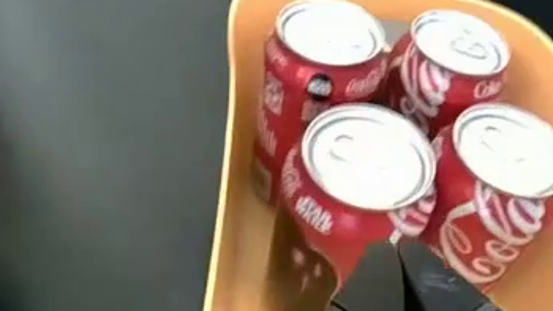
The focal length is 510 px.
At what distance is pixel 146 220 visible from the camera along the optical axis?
31.6cm

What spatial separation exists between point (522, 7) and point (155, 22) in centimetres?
112.5

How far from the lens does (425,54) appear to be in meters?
0.252

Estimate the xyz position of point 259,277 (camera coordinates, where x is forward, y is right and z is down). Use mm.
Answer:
(290, -9, 69)

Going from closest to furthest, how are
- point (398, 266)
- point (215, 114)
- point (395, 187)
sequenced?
point (398, 266) → point (395, 187) → point (215, 114)

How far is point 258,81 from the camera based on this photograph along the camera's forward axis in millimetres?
303

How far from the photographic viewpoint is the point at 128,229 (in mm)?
311

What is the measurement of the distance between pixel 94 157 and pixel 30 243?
0.069 m

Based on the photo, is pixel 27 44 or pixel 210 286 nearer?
pixel 210 286

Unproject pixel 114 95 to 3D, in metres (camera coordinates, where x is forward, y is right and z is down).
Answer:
(0.385, -0.115, -0.043)

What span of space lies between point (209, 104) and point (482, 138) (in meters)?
0.223

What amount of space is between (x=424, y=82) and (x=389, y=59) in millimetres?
27

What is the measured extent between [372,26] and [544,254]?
0.483 feet

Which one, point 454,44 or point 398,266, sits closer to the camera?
point 398,266

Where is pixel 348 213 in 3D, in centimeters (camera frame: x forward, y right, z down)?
(18.9, 2.7, 2.2)

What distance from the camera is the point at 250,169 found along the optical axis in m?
0.322

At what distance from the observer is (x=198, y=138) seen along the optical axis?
365 millimetres

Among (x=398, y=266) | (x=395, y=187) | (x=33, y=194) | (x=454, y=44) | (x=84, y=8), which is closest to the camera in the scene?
(x=398, y=266)

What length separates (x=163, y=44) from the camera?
42.9 cm

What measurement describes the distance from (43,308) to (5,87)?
175 mm

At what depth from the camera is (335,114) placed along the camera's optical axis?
215 mm

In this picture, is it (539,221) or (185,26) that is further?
(185,26)

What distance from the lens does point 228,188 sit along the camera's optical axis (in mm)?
248
